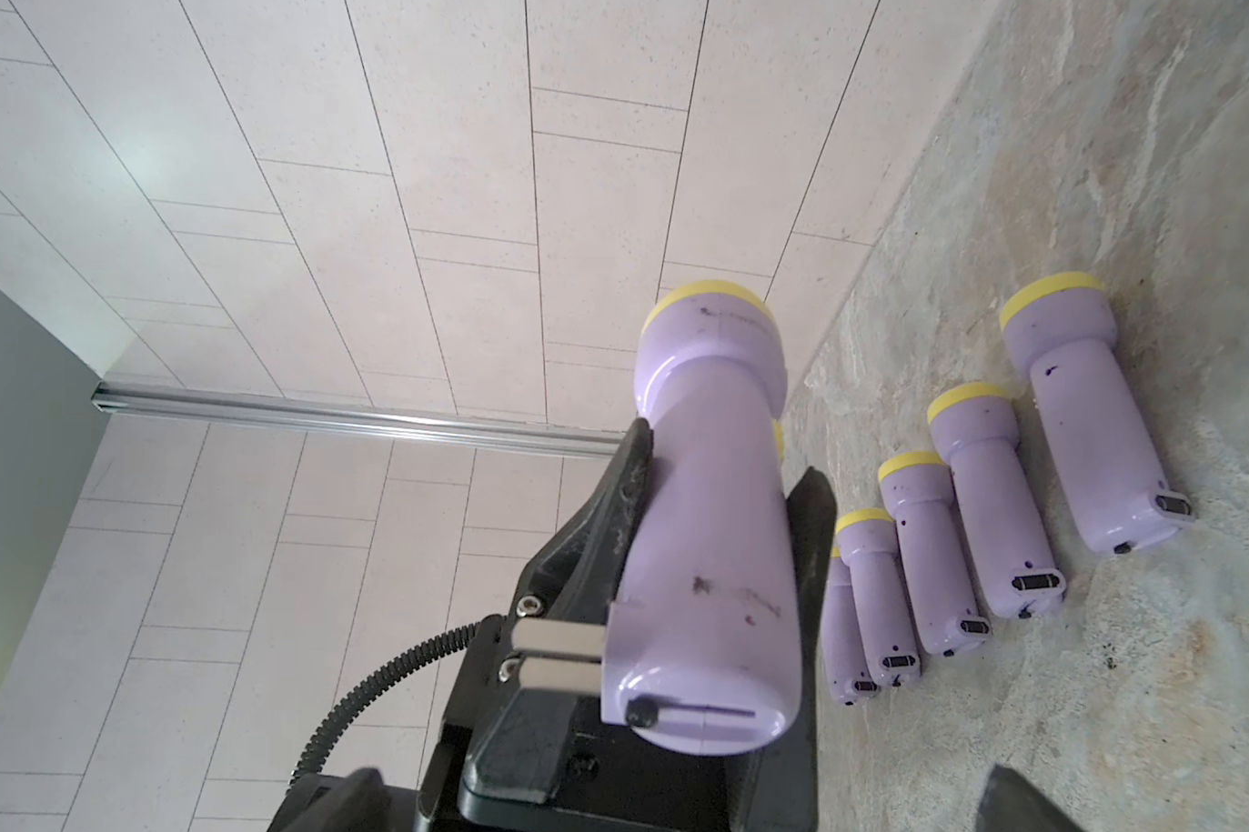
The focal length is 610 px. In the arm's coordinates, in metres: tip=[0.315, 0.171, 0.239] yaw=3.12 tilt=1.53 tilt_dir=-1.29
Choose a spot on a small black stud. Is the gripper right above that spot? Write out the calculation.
Small black stud: at (638, 711)
Spot straight below the gripper: right of the picture
Offset right in the picture ≈ -0.021 m
Offset up in the picture ≈ 0.022 m
Picture right, in the arm's axes = (cos(yaw), sin(yaw)) = (cos(3.12), sin(3.12)) = (-1.000, 0.022)
Picture up, in the arm's axes = (-sin(yaw), cos(yaw)) = (-0.022, -1.000)
Move = offset right × picture right + offset up × picture up = -0.021 × (-1.000, 0.022) + 0.022 × (-0.022, -1.000) = (0.021, -0.022) m
Goal = tip + move = (0.315, 0.171) + (0.021, -0.022) = (0.336, 0.149) m
Distance to move = √(0.021² + (-0.022)²) = 0.030 m
Lined up (within 0.02 m)? 0.030 ≥ 0.02, so no
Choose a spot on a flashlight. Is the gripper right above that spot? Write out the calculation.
Flashlight: at (712, 547)
Spot straight below the gripper: right of the picture
Offset right in the picture ≈ -0.006 m
Offset up in the picture ≈ 0.050 m
Picture right, in the arm's axes = (cos(yaw), sin(yaw)) = (cos(3.12), sin(3.12)) = (-1.000, 0.022)
Picture up, in the arm's axes = (-sin(yaw), cos(yaw)) = (-0.022, -1.000)
Move = offset right × picture right + offset up × picture up = -0.006 × (-1.000, 0.022) + 0.050 × (-0.022, -1.000) = (0.005, -0.050) m
Goal = tip + move = (0.315, 0.171) + (0.005, -0.050) = (0.320, 0.121) m
Distance to move = √(0.005² + (-0.050)²) = 0.050 m
Lined up (within 0.02 m)? 0.050 ≥ 0.02, so no
